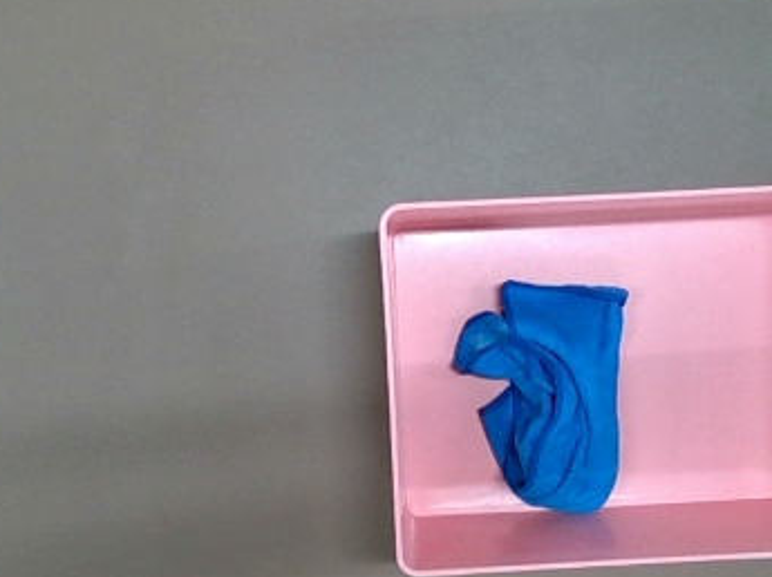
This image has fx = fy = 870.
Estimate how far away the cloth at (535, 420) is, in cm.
64.1
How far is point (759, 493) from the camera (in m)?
0.66
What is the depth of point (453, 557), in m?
0.60
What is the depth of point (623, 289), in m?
0.61
